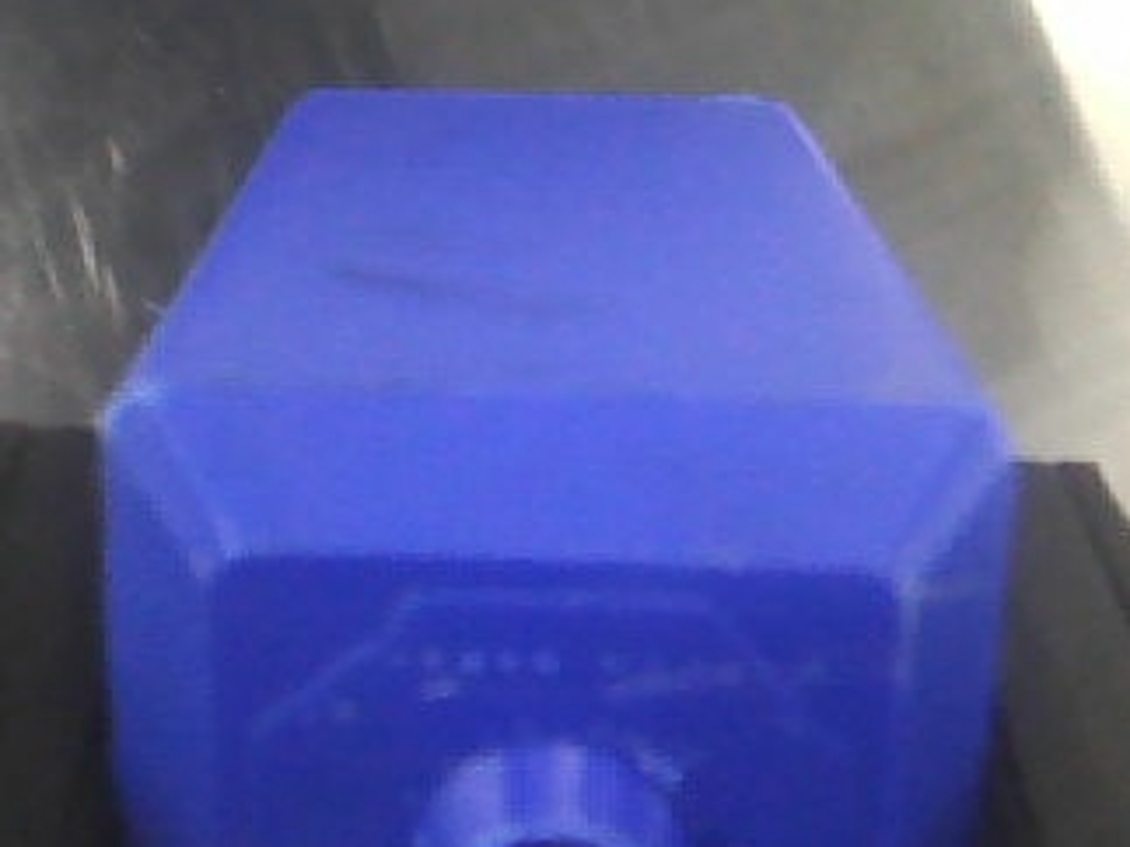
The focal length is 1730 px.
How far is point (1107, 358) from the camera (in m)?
0.283
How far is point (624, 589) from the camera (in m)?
0.078
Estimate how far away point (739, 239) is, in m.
0.107
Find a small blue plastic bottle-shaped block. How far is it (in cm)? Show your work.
Position in the image: (558, 481)
Edges: (110, 600), (998, 600)
Size in pixels = 998 − 110 = 888 px
True size ≈ 4.3 cm
Distance = focal length × true size / size in pixels = 1730 × 4.3 / 888 = 8.4 cm
